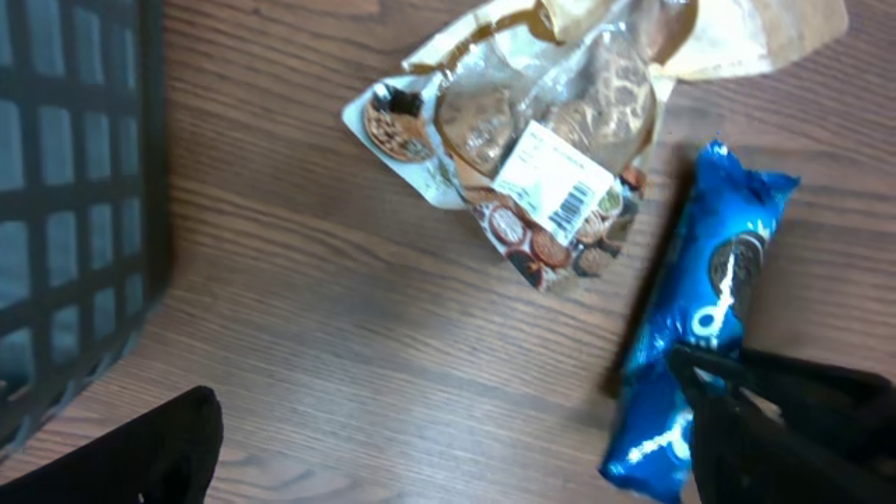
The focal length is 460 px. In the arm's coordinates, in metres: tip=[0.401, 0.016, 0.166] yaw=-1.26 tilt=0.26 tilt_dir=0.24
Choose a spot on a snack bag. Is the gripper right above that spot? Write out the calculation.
Snack bag: pixel (514, 123)
Where the gripper would land: (443, 253)
Gap right in the picture: about 0.032 m
Gap up in the picture: about 0.070 m
Picture right, in the arm's axes = (cos(yaw), sin(yaw)) = (cos(-1.26), sin(-1.26)) = (0.306, -0.952)
Picture up, in the arm's axes = (-sin(yaw), cos(yaw)) = (0.952, 0.306)
Move = gap right * picture right + gap up * picture up = 0.032 * (0.306, -0.952) + 0.070 * (0.952, 0.306) = (0.076, -0.009) m
New position = tip + move = (0.401, 0.016) + (0.076, -0.009) = (0.477, 0.007) m
Length of the move = sqrt(0.076^2 + (-0.009)^2) = 0.077 m
Lined up (within 0.02 m)? 0.077 >= 0.02, so no
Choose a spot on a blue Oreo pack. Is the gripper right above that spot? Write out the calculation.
Blue Oreo pack: pixel (697, 303)
Where the gripper would land: (443, 253)
Gap right in the picture: about 0.131 m
Gap up in the picture: about -0.017 m
Picture right, in the arm's axes = (cos(yaw), sin(yaw)) = (cos(-1.26), sin(-1.26)) = (0.306, -0.952)
Picture up, in the arm's axes = (-sin(yaw), cos(yaw)) = (0.952, 0.306)
Move = gap right * picture right + gap up * picture up = 0.131 * (0.306, -0.952) + (-0.017) * (0.952, 0.306) = (0.024, -0.130) m
New position = tip + move = (0.401, 0.016) + (0.024, -0.130) = (0.425, -0.114) m
Length of the move = sqrt(0.024^2 + (-0.130)^2) = 0.132 m
Lined up (within 0.02 m)? 0.132 >= 0.02, so no
